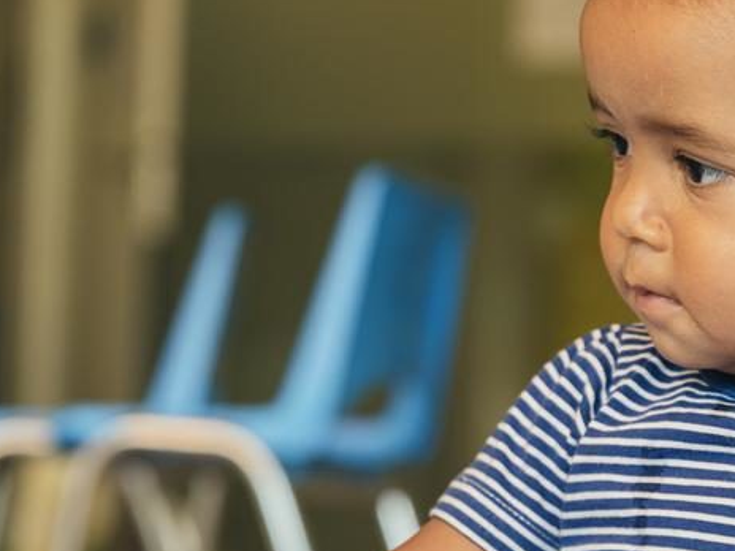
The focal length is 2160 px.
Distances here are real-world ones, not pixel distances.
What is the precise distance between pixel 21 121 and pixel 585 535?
4.09 metres

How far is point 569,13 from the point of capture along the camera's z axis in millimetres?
5254

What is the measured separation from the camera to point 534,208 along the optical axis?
5338 mm

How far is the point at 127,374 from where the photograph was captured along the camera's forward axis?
5.34 m

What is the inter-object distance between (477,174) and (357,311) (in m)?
2.64

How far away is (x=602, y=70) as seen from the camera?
89 cm

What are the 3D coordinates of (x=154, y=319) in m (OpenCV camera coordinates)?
(-0.54, 0.11, 5.42)

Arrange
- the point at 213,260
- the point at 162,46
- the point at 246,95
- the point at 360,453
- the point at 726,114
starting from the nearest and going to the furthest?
the point at 726,114 → the point at 360,453 → the point at 213,260 → the point at 162,46 → the point at 246,95

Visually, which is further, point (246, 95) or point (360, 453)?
point (246, 95)

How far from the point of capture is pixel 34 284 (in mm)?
4981

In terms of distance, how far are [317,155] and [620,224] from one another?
4570 millimetres

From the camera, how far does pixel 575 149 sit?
5286mm

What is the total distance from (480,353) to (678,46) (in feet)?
14.7

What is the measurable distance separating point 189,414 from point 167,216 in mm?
1786

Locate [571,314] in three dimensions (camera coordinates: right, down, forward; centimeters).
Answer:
(50, 10, 533)

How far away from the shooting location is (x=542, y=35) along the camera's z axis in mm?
5276

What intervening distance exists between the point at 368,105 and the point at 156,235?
2.03ft

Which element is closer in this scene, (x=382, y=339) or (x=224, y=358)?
(x=382, y=339)

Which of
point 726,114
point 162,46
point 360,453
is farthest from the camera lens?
point 162,46

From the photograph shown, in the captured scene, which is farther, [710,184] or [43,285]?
[43,285]

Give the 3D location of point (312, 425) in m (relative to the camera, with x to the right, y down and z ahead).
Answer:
(-0.07, 0.19, 2.74)

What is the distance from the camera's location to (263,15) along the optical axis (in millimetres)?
5452

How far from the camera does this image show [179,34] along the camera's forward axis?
5.44 m
